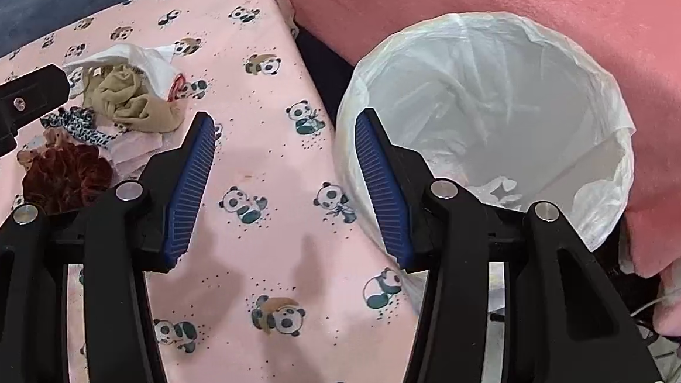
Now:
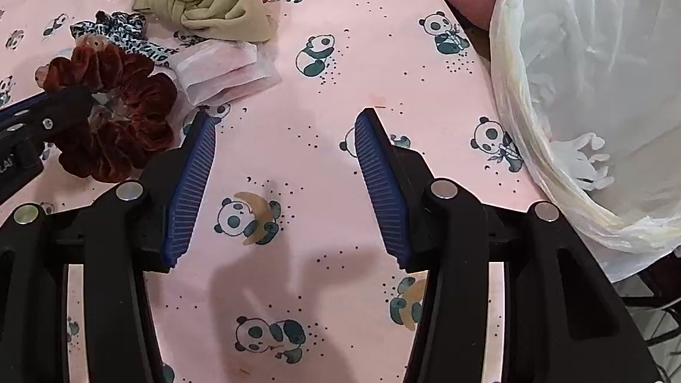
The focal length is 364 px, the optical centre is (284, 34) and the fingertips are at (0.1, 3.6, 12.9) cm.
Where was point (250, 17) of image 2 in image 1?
[154, 116]
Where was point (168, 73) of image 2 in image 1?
[105, 155]
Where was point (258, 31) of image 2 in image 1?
[164, 124]
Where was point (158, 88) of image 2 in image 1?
[98, 165]
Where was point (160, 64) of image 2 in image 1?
[103, 146]
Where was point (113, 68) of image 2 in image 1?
[67, 151]
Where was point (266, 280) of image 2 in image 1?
[170, 293]
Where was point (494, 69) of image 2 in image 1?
[335, 144]
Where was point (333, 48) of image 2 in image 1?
[221, 134]
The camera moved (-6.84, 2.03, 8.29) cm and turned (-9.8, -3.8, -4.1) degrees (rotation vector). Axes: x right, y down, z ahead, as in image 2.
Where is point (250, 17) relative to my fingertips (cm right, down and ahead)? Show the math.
In image 1: (154, 116)
Lens distortion: too large to triangulate
Estimated depth ≈ 20.1 cm
Right of the camera = (x − centre x) × depth ÷ focal length = (250 − 284) × 20.1 ÷ 364 = -1.9 cm
Down from the camera = (y − centre y) × depth ÷ focal length = (17 − 34) × 20.1 ÷ 364 = -0.9 cm
From the fingertips = (right, down, depth) − fingertips = (-1.9, -0.9, 20.1) − (0.1, 3.6, 12.9) = (-2.0, -4.5, 7.2) cm
Between the fingers? no
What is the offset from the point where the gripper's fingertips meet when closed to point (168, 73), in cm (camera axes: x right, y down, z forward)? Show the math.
In image 1: (105, 155)
Lens distortion: too large to triangulate
Estimated depth ≈ 20.6 cm
Right of the camera ≈ -6.8 cm
Down from the camera ≈ 2.3 cm
From the fingertips = (right, down, depth) − fingertips = (-6.8, 2.3, 20.6) − (0.1, 3.6, 12.9) = (-6.9, -1.3, 7.7) cm
Between the fingers? no
